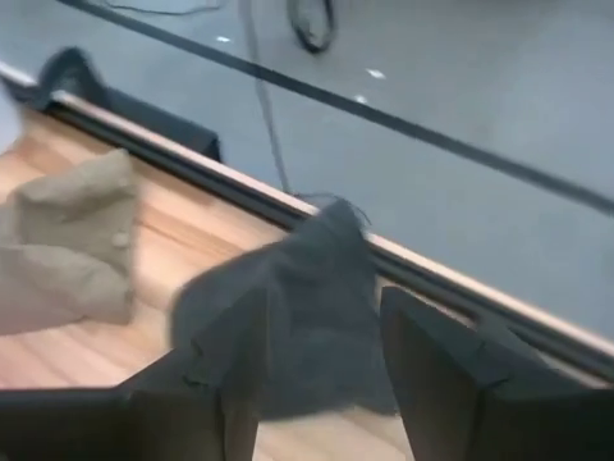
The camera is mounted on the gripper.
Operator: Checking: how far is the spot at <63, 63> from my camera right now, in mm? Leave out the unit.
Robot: 495
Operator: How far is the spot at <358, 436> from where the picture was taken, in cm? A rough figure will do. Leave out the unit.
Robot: 35
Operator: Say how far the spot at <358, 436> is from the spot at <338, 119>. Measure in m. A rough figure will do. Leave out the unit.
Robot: 1.50
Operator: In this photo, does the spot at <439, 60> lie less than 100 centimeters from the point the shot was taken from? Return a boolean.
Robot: False
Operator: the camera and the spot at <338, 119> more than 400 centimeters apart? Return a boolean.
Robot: False
